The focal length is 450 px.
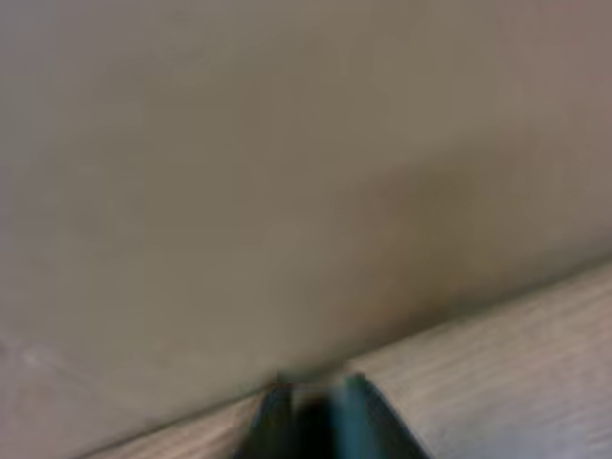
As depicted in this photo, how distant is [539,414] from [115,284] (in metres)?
0.207

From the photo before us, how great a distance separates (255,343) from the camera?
0.821 ft

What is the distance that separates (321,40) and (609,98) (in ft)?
0.414

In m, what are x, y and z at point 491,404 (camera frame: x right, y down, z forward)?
(0.094, 0.089, 0.223)

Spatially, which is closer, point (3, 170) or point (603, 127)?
point (3, 170)

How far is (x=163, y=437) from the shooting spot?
29.3 centimetres

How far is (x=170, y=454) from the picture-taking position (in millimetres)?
284

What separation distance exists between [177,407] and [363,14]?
0.821ft

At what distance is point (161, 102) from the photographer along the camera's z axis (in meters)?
0.144

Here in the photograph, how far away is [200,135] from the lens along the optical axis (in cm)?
15.5

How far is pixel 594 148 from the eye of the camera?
197 millimetres

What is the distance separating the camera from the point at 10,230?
0.545ft

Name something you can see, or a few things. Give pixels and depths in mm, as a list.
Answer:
- plain tan wall (294,152): 167 mm

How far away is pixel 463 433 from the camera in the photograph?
0.220 meters

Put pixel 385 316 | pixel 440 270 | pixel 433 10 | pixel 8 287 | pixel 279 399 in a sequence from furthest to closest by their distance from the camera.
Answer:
1. pixel 385 316
2. pixel 440 270
3. pixel 8 287
4. pixel 433 10
5. pixel 279 399

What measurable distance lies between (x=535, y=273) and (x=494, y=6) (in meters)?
0.164

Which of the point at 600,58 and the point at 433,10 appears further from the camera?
the point at 600,58

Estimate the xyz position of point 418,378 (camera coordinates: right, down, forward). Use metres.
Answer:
(0.063, 0.083, 0.248)
